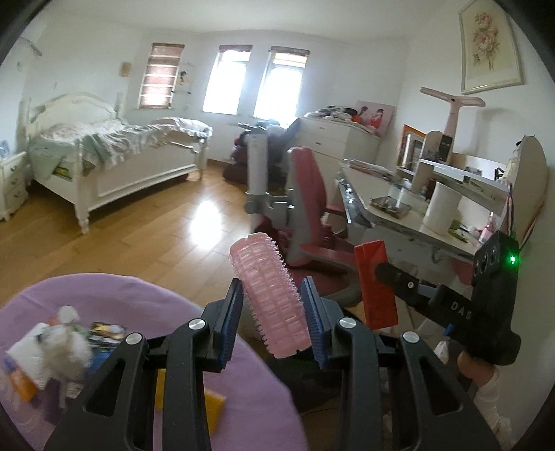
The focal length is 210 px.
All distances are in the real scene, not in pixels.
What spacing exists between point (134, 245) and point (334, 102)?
10.396 feet

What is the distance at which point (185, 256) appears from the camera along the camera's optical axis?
1346 mm

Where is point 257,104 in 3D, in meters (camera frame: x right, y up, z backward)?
(-0.265, 2.262, -3.288)

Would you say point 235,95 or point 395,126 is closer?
point 395,126

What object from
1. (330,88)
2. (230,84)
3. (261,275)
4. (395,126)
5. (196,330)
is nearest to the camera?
(196,330)

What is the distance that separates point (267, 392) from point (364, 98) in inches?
130.35

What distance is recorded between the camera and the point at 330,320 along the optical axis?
0.08 meters

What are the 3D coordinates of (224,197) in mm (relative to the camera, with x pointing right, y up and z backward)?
(-554, 401, -2414)

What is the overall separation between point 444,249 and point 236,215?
6.084ft

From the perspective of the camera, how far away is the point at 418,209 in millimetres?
506

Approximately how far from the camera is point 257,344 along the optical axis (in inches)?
33.88

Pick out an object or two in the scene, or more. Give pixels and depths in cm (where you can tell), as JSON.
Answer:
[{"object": "pink hair roller", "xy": [269, 294], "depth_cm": 11.0}, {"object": "purple tabletop", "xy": [250, 399], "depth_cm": 20.4}, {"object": "dark wrapper", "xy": [105, 329], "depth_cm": 22.1}, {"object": "orange packet", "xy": [19, 381]}]

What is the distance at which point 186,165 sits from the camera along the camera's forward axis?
2.44 metres

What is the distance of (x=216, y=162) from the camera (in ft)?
12.12

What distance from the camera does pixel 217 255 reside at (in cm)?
144.6

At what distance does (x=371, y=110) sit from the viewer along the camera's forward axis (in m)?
2.33

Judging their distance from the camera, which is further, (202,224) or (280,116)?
(280,116)

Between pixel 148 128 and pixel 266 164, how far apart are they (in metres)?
1.48
